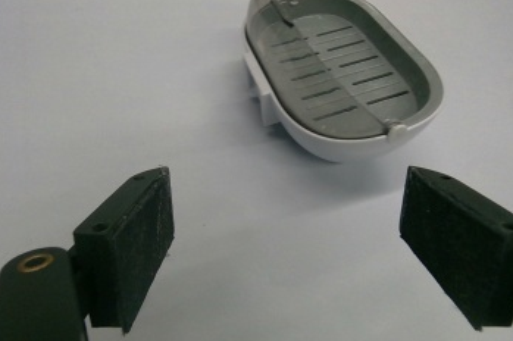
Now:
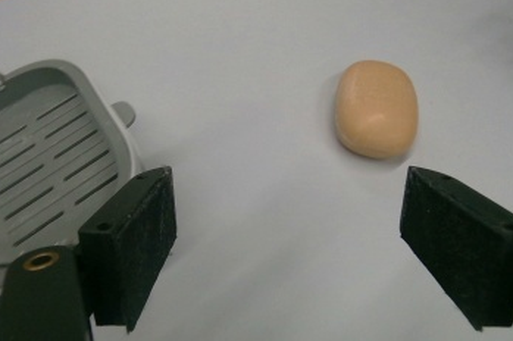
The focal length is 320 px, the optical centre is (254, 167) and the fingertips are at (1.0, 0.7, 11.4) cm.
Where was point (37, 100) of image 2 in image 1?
[315, 22]
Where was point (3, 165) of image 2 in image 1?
[292, 60]
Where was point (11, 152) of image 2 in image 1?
[297, 52]
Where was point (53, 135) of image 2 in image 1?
[335, 50]
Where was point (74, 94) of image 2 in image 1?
[349, 25]
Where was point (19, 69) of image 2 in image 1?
out of view
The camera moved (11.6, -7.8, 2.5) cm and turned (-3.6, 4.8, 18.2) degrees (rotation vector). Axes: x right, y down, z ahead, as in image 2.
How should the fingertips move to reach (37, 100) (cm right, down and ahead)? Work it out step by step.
Same point in image 1: (315, 22)
Lens distortion: small
Without the rotation = (315, 22) rotated by (3.6, -4.8, -18.2) degrees = (237, -10)
Parallax in x = 237 - 37 = 200 px
Pixels from centre = 237 - 254 = -17 px
Depth = (focal length · move right - pixels from centre · move ahead) / parallax = (320 · 11.6 - (-17) · 2.5) / 200 = (3712 - (-42.5)) / 200 = 3754.5 / 200 = 18.8 cm
Right of the camera ≈ -12.9 cm
Down from the camera ≈ -4.0 cm
Offset = (right, down, depth) - fingertips = (-12.9, -4.0, 18.8) - (1.0, 0.7, 11.4) = (-13.9, -4.7, 7.4) cm
Between the fingers? no
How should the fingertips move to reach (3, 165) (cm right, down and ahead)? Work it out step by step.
Same point in image 1: (292, 60)
Lens distortion: small
Without the rotation = (292, 60) rotated by (3.6, -4.8, -18.2) degrees = (227, 35)
Parallax in x = 227 - 3 = 224 px
Pixels from centre = 227 - 254 = -27 px
Depth = (focal length · move right - pixels from centre · move ahead) / parallax = (320 · 11.6 - (-27) · 2.5) / 224 = (3712 - (-67.5)) / 224 = 3779.5 / 224 = 16.9 cm
Right of the camera = (x - centre x) · depth / focal length = (3 - 254) · 16.9 / 320 = -13.3 cm
Down from the camera = (y - centre y) · depth / focal length = (165 - 167) · 16.9 / 320 = -0.1 cm
Offset = (right, down, depth) - fingertips = (-13.3, -0.1, 16.9) - (1.0, 0.7, 11.4) = (-14.3, -0.8, 5.5) cm
Between the fingers? no
